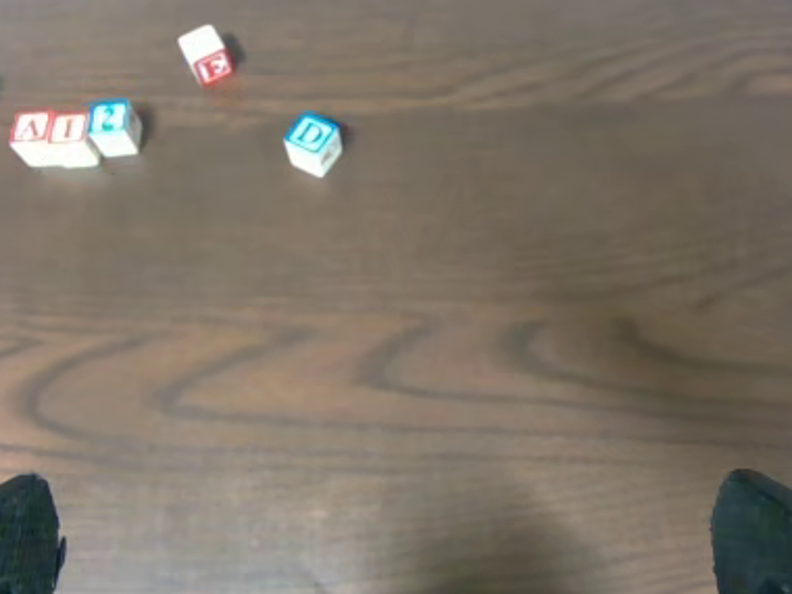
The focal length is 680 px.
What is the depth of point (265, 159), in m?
0.53
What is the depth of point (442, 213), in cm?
49.1
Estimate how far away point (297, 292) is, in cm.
47.4
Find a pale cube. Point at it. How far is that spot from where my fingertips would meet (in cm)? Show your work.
Where the fingertips would meet: at (373, 526), depth ≈ 9.5 cm
Pale cube: at (115, 121), depth ≈ 51.5 cm
Ahead = object depth - fingertip depth = 51.5 - 9.5 = 42.0 cm
Right of the fingertips ≈ -19.8 cm
Down from the fingertips ≈ -15.4 cm
Total distance = √(ahead² + right² + down²) = √(42.0² + (-19.8)² + (-15.4)²) = 48.9 cm
